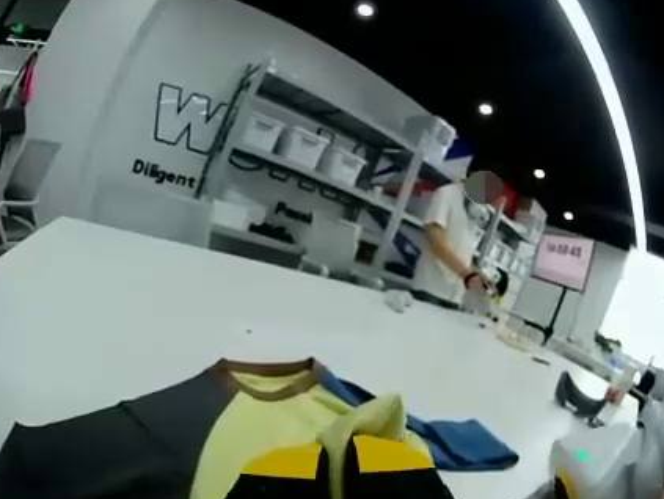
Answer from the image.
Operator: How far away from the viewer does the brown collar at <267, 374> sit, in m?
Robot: 0.389
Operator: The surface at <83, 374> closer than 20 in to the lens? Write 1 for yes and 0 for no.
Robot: 1
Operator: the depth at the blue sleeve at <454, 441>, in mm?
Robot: 359
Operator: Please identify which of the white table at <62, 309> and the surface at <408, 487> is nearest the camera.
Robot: surface at <408, 487>
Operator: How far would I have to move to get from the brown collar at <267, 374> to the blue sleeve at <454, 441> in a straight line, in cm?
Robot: 26.0
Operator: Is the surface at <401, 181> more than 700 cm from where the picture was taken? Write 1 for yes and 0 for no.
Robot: 0
